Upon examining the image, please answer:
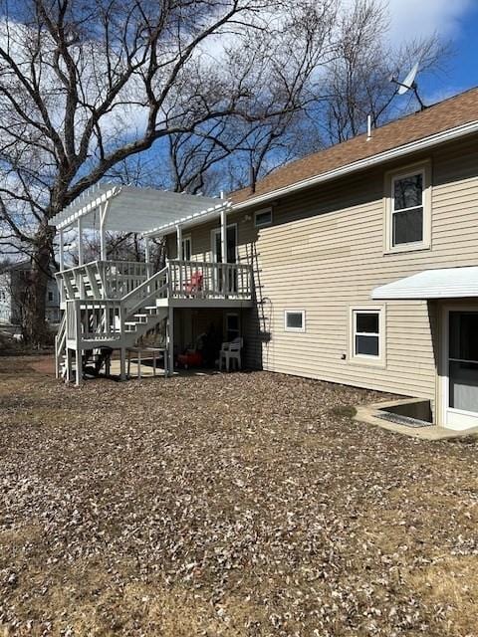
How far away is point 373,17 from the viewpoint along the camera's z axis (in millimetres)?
23531

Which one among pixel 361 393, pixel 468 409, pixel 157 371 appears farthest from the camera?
pixel 157 371

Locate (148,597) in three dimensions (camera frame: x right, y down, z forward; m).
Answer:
(-0.52, 1.61, 2.82)

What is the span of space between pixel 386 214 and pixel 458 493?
19.4 ft

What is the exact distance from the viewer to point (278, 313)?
12.1m

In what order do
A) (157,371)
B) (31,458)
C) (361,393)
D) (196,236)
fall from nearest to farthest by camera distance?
(31,458)
(361,393)
(157,371)
(196,236)

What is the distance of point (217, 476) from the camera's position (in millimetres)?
4754

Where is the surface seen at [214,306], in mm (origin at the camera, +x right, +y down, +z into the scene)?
(-615, -314, 12297)

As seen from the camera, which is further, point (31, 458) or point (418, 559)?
point (31, 458)

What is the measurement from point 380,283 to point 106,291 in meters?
6.37

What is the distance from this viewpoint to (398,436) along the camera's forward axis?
610 cm

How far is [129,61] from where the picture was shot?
21.8m

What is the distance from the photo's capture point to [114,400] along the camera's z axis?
866 cm

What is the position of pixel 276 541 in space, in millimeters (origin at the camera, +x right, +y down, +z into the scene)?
(264, 1580, 3447)

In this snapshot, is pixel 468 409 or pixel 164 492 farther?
pixel 468 409

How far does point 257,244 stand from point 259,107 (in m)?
14.9

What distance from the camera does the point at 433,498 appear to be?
414cm

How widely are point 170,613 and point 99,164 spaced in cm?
2285

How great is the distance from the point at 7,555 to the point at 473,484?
3877 millimetres

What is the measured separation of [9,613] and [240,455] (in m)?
3.01

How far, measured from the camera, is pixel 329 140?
28.2 metres

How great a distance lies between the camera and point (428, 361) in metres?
8.16

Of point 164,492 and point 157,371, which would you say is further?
point 157,371
